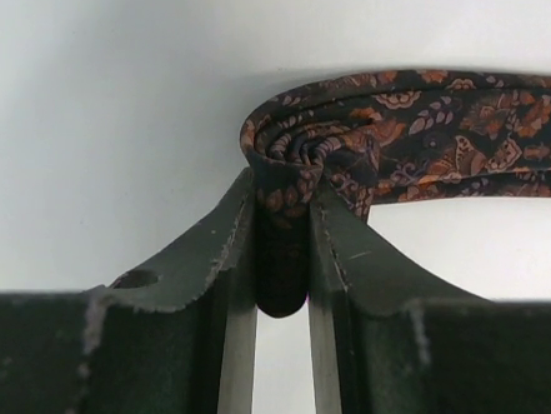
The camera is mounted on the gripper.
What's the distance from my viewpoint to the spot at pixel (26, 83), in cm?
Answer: About 13.5 cm.
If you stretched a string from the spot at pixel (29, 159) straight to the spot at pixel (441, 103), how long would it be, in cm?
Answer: About 13.0 cm.
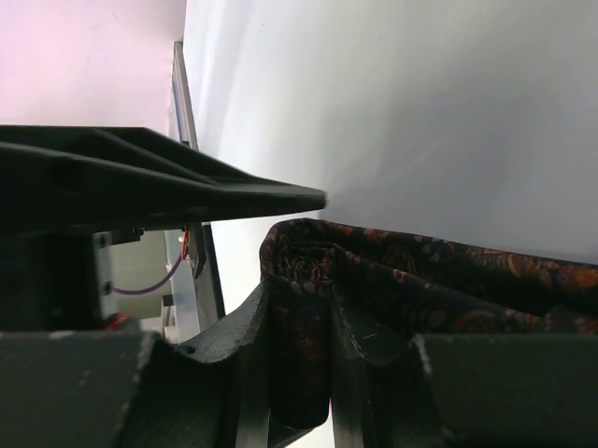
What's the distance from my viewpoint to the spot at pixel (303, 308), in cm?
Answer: About 11.3 cm.
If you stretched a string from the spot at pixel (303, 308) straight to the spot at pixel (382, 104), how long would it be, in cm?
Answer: About 7.5 cm.
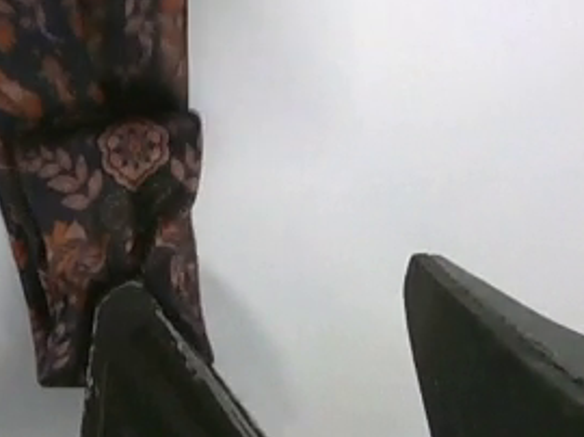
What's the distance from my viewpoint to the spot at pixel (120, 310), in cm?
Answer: About 18.7 cm.
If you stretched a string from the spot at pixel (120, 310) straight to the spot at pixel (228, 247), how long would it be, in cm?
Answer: About 5.6 cm.
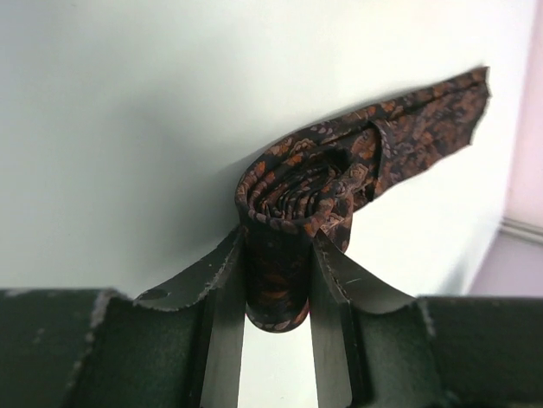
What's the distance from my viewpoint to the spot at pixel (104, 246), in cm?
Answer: About 11.7 cm.
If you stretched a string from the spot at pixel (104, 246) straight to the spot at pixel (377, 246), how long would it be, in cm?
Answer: About 21.6 cm.
